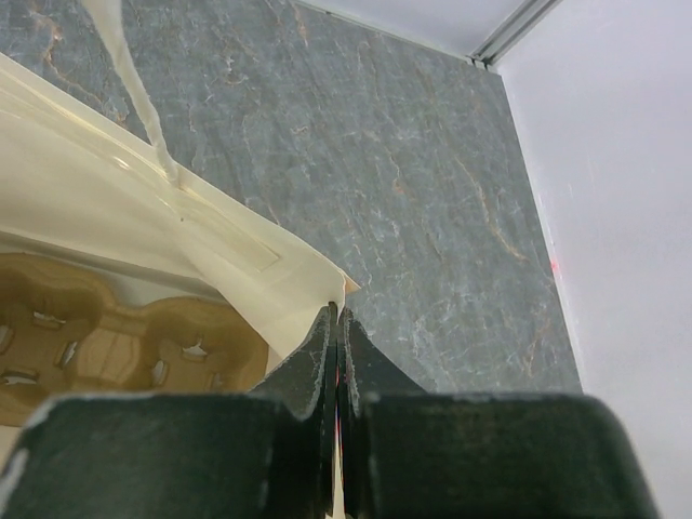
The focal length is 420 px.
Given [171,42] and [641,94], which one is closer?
[171,42]

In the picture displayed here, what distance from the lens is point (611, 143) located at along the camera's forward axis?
58.0 cm

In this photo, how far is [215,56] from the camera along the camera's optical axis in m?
0.474

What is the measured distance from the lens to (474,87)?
68.8 cm

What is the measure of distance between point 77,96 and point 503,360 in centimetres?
54.5

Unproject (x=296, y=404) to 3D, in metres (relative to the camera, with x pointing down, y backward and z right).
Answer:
(0.024, -0.071, -0.008)

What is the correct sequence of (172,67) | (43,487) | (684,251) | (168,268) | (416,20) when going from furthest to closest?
(416,20) → (684,251) → (172,67) → (168,268) → (43,487)

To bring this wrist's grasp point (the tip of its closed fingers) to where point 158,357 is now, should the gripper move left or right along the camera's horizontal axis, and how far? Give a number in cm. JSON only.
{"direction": "left", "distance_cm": 13.8}

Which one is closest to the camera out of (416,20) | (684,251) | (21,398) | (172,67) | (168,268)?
(21,398)

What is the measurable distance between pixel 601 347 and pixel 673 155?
26.1 centimetres

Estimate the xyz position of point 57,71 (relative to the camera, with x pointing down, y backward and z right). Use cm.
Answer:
(-17.5, -38.7, -26.5)

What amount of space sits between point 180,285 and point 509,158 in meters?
0.539

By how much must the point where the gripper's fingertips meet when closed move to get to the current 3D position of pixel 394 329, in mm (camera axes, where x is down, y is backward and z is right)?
(55, -319, 57)

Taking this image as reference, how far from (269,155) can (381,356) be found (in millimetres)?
400

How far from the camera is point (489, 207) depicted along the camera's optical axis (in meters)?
0.609

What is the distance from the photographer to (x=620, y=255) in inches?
22.10

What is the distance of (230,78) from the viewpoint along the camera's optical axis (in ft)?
1.554

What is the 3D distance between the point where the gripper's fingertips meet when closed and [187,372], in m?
0.226

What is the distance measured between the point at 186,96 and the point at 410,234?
295mm

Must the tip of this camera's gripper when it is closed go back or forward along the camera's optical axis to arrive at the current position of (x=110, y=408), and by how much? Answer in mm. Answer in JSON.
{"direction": "back", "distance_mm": 115}

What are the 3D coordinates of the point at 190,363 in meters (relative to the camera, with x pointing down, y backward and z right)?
(0.081, -0.331, -0.120)

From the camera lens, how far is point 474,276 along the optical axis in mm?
551

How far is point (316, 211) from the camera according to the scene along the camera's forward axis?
47.0 cm

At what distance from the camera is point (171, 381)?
32.1 centimetres

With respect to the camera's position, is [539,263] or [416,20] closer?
[539,263]

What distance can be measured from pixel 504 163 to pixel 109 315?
58.4 centimetres

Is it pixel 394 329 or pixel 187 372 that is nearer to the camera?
pixel 187 372
